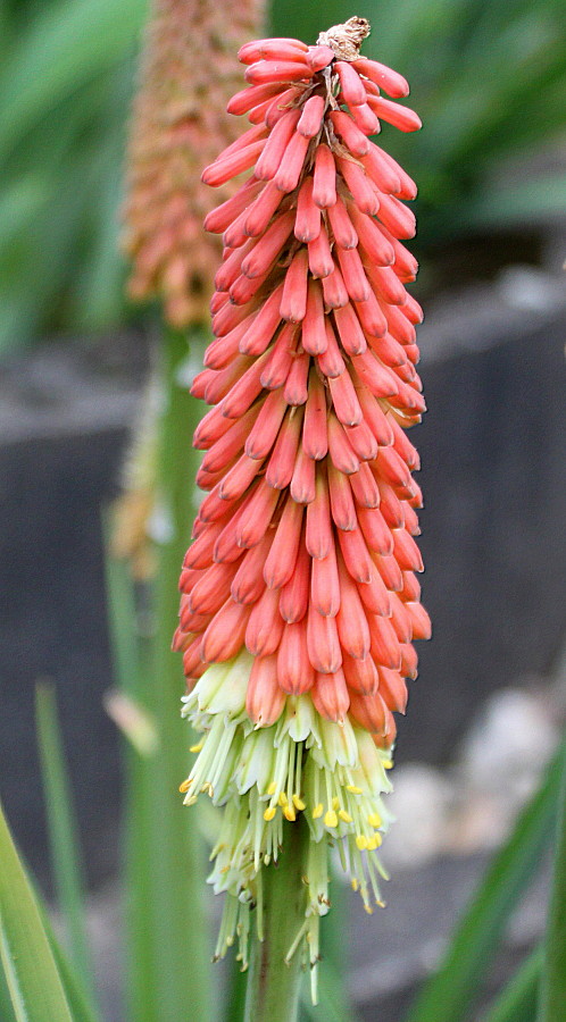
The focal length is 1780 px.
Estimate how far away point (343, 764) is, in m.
0.34
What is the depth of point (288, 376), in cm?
33.9
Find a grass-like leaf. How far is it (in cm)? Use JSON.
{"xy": [63, 835], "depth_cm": 52.3}
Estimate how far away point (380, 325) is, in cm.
33.7
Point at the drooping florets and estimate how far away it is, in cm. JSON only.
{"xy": [305, 469], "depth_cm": 34.2}
